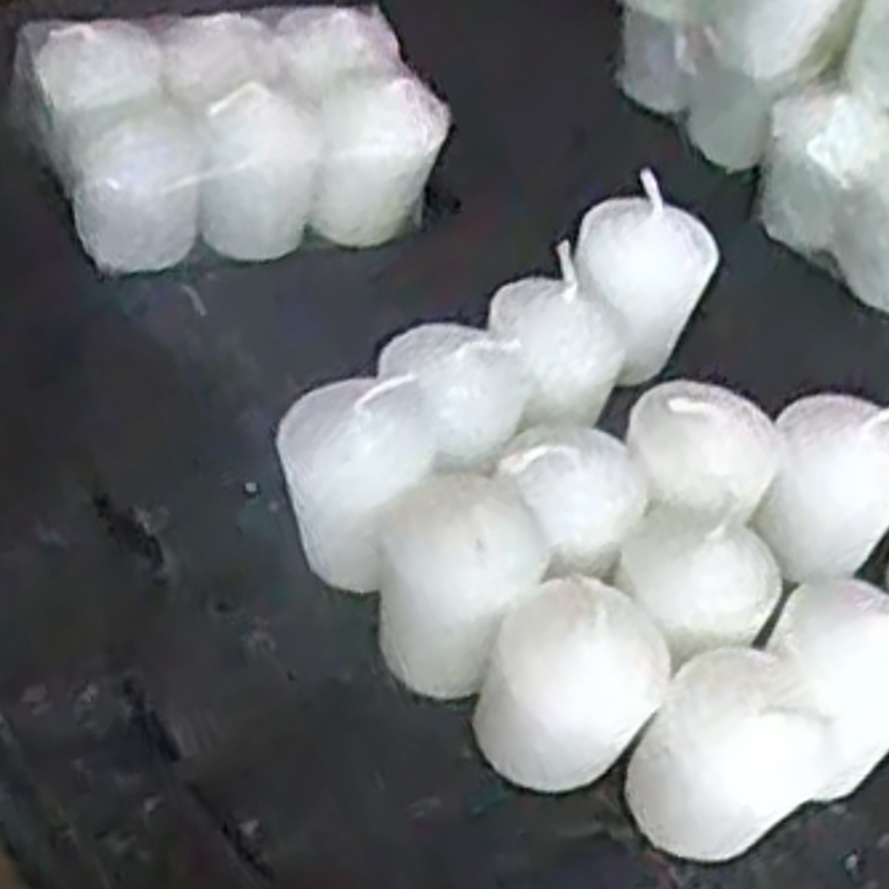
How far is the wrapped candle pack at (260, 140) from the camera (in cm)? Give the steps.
Endpoints: (32, 140), (451, 113)
Physical span ~ 12.9 cm
Apparent span = sqrt((451 - 32)**2 + (140 - 113)**2) = 420 px
Focal length ~ 1570 px
Depth = focal length * physical span / apparent span = 1570 * 12.9 / 420 = 48.2 cm
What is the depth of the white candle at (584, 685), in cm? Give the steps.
Endpoints: (569, 577), (569, 792)
Physical span ~ 4.9 cm
Apparent span = 792 - 577 = 215 px
Depth = focal length * physical span / apparent span = 1570 * 4.9 / 215 = 35.8 cm
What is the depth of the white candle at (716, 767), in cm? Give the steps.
Endpoints: (635, 824), (805, 685)
Physical span ~ 4.9 cm
Apparent span = sqrt((805 - 635)**2 + (824 - 685)**2) = 220 px
Depth = focal length * physical span / apparent span = 1570 * 4.9 / 220 = 35.0 cm
